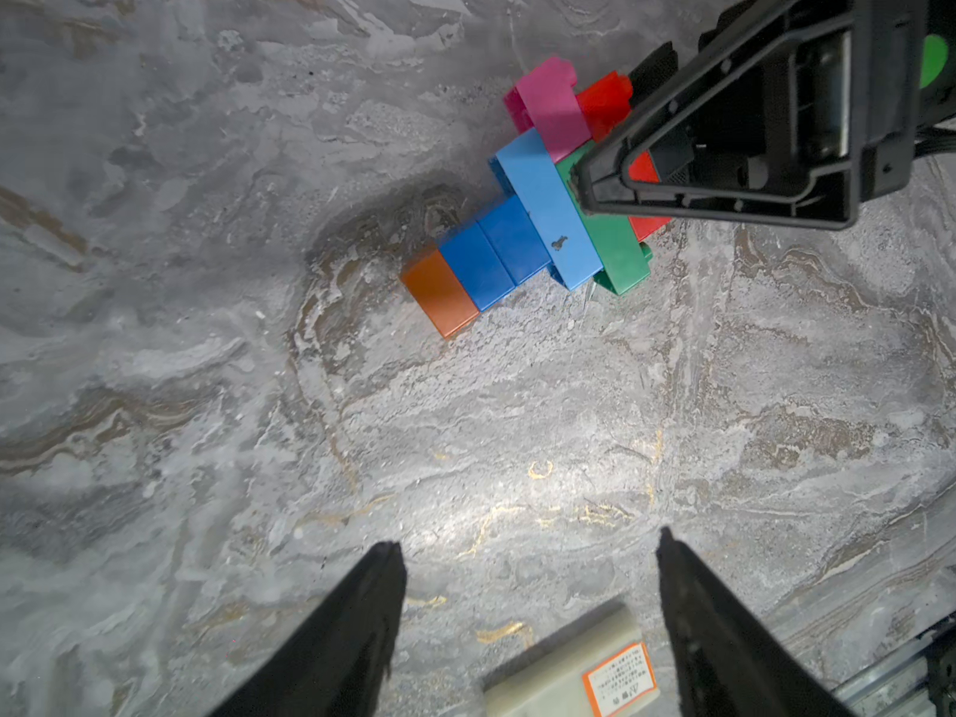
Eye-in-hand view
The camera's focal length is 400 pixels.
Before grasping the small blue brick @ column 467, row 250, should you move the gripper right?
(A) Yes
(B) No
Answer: (B)
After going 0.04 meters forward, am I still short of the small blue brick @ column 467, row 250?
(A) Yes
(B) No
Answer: (A)
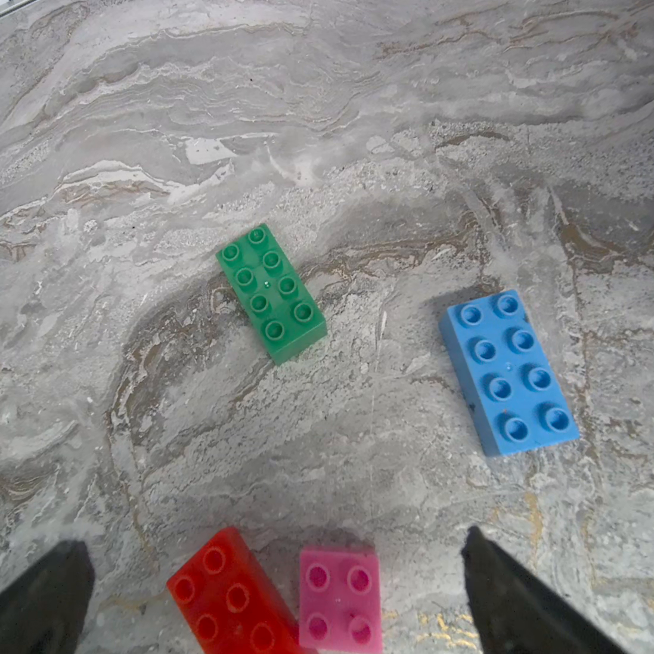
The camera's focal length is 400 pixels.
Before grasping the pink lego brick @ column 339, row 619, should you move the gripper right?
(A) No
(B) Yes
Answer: (B)
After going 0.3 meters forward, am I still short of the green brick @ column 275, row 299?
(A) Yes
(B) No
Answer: (B)
